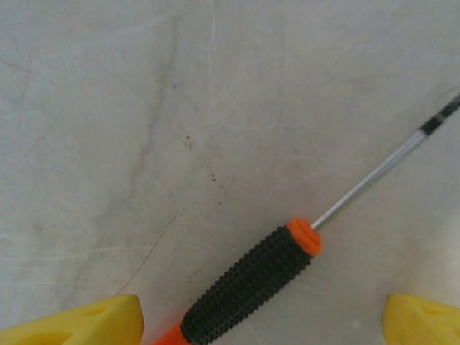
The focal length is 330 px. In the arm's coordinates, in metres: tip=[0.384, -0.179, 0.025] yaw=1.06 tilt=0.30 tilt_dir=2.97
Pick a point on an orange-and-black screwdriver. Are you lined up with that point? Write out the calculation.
Orange-and-black screwdriver: at (248, 284)
Spot straight below the gripper: (262, 312)
Offset right in the image ≈ -0.002 m
Offset up in the image ≈ 0.010 m
Image right, in the arm's axes = (cos(yaw), sin(yaw)) = (cos(1.06), sin(1.06)) = (0.489, 0.872)
Image up, in the arm's axes = (-sin(yaw), cos(yaw)) = (-0.872, 0.489)
Move = offset right * image right + offset up * image up = -0.002 * (0.489, 0.872) + 0.010 * (-0.872, 0.489) = (-0.010, 0.003) m
Goal = tip + move = (0.384, -0.179) + (-0.010, 0.003) = (0.374, -0.176) m
Distance to move = sqrt((-0.010)^2 + 0.003^2) = 0.010 m
Lined up (within 0.02 m)? 0.010 < 0.02, so yes
